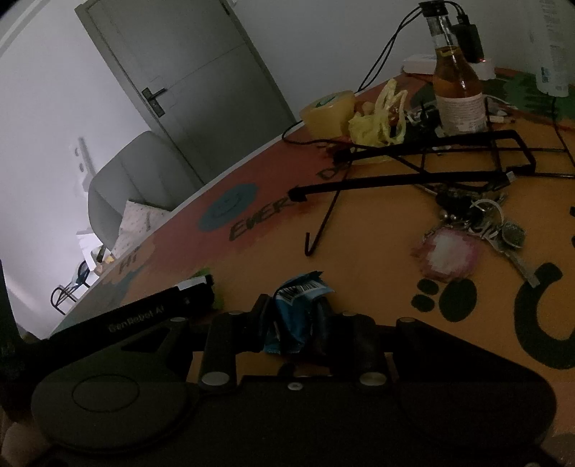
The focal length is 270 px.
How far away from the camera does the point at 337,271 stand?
18.8 cm

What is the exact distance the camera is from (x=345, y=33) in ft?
2.300

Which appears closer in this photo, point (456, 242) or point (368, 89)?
point (456, 242)

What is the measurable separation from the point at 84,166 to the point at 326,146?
1.824 metres

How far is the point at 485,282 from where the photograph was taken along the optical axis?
4.99 inches

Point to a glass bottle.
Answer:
[456,82]

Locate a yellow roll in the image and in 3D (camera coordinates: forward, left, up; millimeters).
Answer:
[327,111], at (305, -40, 154)

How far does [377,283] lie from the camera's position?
165 mm

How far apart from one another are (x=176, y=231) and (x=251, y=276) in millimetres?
207

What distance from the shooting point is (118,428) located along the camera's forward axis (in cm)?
3.3

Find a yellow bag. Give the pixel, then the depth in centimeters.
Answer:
[377,118], 24.2 centimeters

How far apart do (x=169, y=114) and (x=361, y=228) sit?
5.716 ft

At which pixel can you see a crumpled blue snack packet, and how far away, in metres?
[296,309], 0.120 metres

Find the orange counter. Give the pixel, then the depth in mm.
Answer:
[377,258], 179 mm

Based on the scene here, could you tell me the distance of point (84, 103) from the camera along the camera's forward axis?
1.196 metres

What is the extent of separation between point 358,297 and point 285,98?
5.970 ft

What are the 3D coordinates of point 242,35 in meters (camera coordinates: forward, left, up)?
(1.384, 0.349, 1.332)

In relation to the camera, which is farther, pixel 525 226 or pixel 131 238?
pixel 131 238

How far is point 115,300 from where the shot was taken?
328 mm

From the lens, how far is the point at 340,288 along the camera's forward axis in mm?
176

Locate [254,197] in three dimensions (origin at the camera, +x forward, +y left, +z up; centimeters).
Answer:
(32.6, 5.0, 4.8)

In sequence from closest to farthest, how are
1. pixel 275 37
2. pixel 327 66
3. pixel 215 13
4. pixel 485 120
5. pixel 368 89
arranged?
1. pixel 485 120
2. pixel 368 89
3. pixel 327 66
4. pixel 275 37
5. pixel 215 13
